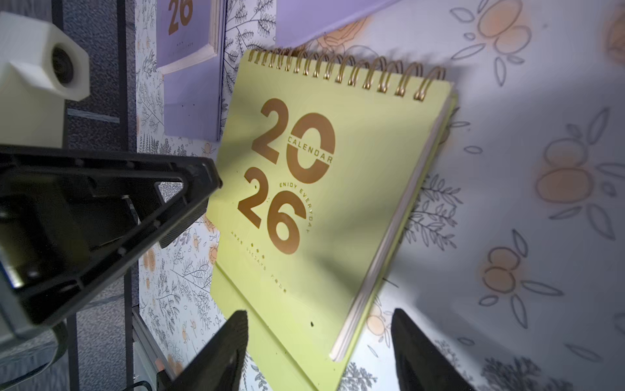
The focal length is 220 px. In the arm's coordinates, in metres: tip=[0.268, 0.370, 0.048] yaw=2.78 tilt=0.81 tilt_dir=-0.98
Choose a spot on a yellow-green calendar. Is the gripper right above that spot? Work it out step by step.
Yellow-green calendar: pixel (335, 125)
Where the gripper would land: (347, 301)
Gap right in the image ≈ -0.009 m
Gap up in the image ≈ 0.086 m
Image right, in the arm's axes = (cos(yaw), sin(yaw)) = (cos(2.78), sin(2.78)) = (-0.935, 0.354)
Image up, in the arm's axes = (-sin(yaw), cos(yaw)) = (-0.354, -0.935)
Move = gap right × image right + gap up × image up = -0.009 × (-0.935, 0.354) + 0.086 × (-0.354, -0.935) = (-0.022, -0.084) m
New position = tip + move = (0.268, 0.370) + (-0.022, -0.084) = (0.246, 0.286) m
Length of the move = √((-0.022)² + (-0.084)²) = 0.087 m
Lined up (within 0.02 m)? 0.087 ≥ 0.02, so no
